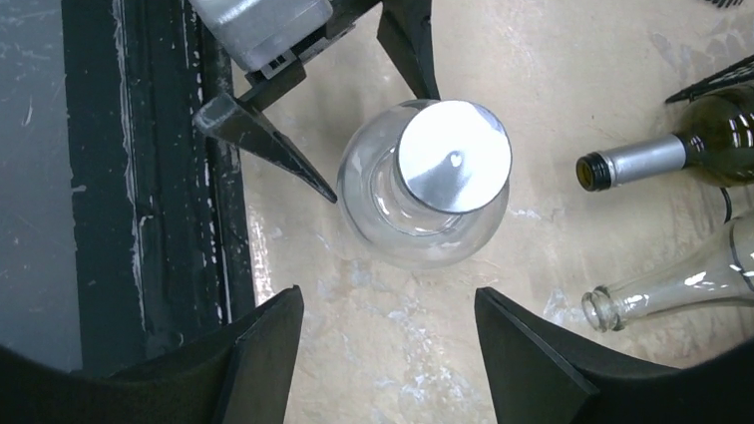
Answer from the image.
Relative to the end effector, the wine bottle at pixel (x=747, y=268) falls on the right.
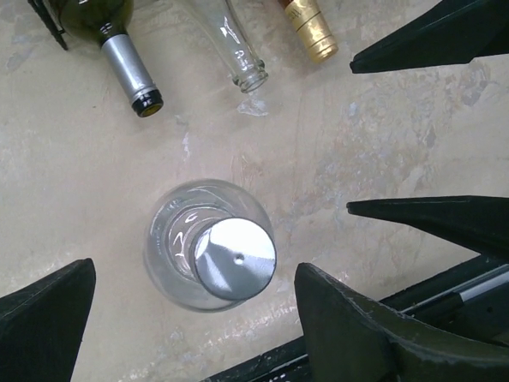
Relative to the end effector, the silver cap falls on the right.
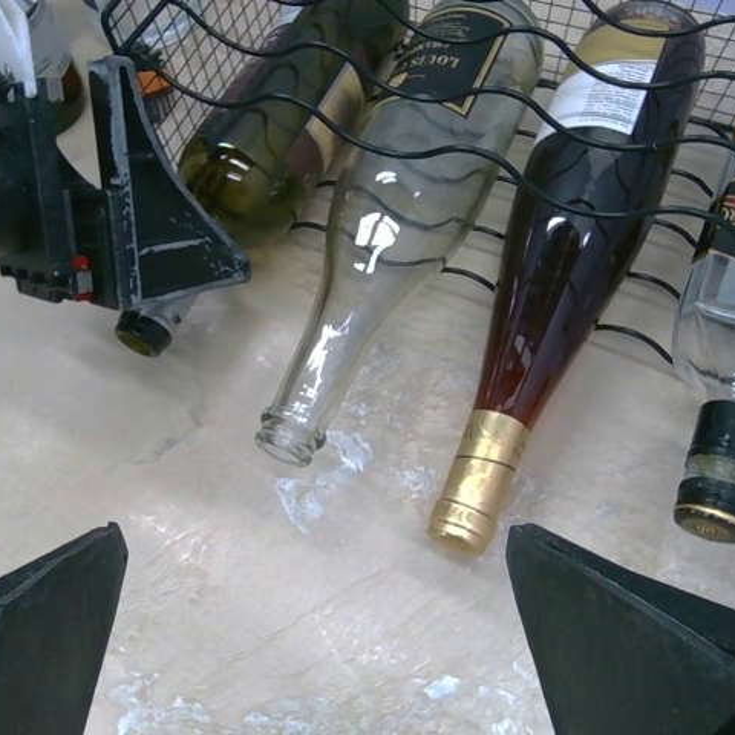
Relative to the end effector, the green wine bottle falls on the left.
